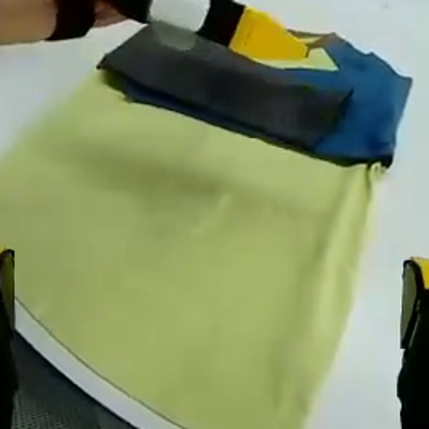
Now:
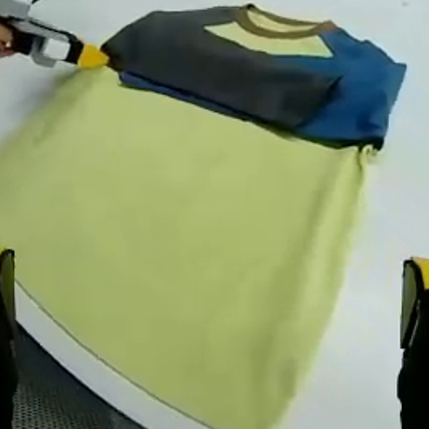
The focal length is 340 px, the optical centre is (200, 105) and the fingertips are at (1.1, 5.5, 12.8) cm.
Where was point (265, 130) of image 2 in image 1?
[276, 148]
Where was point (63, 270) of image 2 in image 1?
[64, 285]
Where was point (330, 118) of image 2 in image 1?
[340, 135]
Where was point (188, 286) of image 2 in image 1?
[195, 303]
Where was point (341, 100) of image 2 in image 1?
[350, 116]
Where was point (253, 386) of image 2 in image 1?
[267, 406]
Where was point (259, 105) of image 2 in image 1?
[270, 121]
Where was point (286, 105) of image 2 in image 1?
[300, 122]
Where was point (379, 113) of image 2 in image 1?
[387, 129]
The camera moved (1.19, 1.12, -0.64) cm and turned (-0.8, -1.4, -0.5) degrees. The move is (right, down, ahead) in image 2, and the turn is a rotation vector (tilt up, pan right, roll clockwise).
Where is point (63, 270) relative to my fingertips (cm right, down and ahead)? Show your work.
In image 1: (64, 285)
Lens distortion: too large to triangulate
Estimated depth ~ 22.3 cm
Right of the camera ~ -10.5 cm
Down from the camera ~ 12.7 cm
From the fingertips = (right, down, depth) - fingertips = (-10.5, 12.7, 22.3) - (1.1, 5.5, 12.8) = (-11.6, 7.2, 9.5) cm
Is that point where the fingertips would close? no
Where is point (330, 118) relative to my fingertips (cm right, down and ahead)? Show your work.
In image 1: (340, 135)
Lens distortion: too large to triangulate
Estimated depth ~ 29.2 cm
Right of the camera ~ 11.8 cm
Down from the camera ~ 1.2 cm
From the fingertips = (right, down, depth) - fingertips = (11.8, 1.2, 29.2) - (1.1, 5.5, 12.8) = (10.7, -4.3, 16.4) cm
Is that point where the fingertips would close? no
